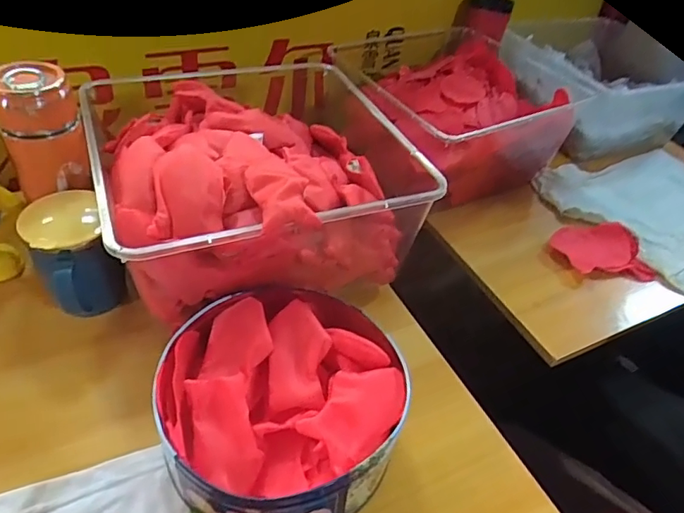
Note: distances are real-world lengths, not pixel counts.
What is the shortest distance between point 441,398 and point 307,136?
335 mm

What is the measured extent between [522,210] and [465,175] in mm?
122

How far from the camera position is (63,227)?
0.457 m

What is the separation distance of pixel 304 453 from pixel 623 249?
1.711 feet

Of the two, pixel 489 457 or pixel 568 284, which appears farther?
pixel 568 284

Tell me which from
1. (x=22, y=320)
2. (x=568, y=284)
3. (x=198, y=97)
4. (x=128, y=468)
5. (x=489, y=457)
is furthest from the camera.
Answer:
(x=568, y=284)

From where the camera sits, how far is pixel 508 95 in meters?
0.833

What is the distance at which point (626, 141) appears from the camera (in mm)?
872

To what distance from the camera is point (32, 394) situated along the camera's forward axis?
45.5cm

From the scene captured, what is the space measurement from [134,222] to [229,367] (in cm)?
14.2

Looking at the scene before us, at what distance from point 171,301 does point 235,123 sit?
207 mm

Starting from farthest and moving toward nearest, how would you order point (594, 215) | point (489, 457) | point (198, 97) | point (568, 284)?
point (594, 215)
point (568, 284)
point (198, 97)
point (489, 457)

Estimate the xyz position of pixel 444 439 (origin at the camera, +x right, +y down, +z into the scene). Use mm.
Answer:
(89, 159, 452)

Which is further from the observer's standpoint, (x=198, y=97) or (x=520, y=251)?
(x=520, y=251)

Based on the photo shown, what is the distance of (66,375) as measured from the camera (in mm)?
469

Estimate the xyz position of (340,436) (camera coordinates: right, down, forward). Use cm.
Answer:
(-0.1, 12.8, 36.9)

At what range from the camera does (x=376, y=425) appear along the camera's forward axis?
15.28 inches

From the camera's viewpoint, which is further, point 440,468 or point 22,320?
point 22,320

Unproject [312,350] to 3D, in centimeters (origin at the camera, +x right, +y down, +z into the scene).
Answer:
(-2.4, 7.8, 43.3)

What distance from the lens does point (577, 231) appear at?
2.298 feet

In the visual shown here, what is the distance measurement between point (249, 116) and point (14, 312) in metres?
0.308

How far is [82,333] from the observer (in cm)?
49.8

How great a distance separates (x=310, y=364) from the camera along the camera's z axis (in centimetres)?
42.8
